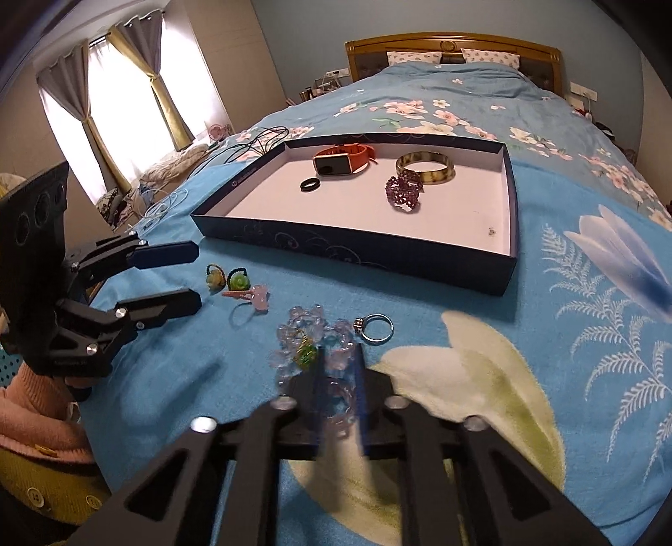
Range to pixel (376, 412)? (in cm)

About 7.7 cm from the camera.

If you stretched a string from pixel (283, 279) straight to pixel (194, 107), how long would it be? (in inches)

approx 110.0 in

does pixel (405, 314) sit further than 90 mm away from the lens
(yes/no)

yes

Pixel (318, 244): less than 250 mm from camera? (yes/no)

yes

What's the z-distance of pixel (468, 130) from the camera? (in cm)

That's 45.9 cm.

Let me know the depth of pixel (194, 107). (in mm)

About 1788 mm from the camera.

